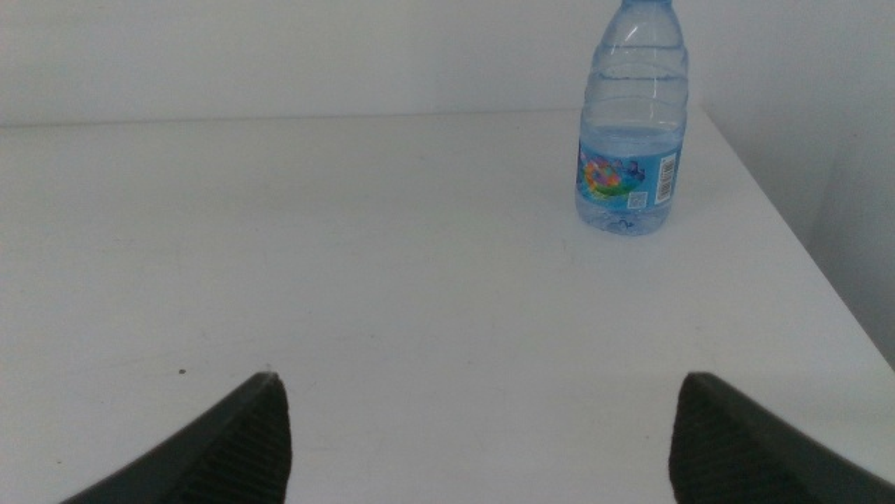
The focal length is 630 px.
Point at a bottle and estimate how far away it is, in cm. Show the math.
Position in the image: (635, 95)
Edge pixels: (582, 113), (685, 120)
Size in the image = sqrt((685 - 582)^2 + (120 - 113)^2) = 103 px
True size ≈ 6.3 cm
Distance from the camera = focal length * true size / size in the image = 630 * 6.3 / 103 = 38.5 cm
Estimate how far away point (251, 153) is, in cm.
56.1
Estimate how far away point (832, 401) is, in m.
0.313
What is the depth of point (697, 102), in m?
0.605
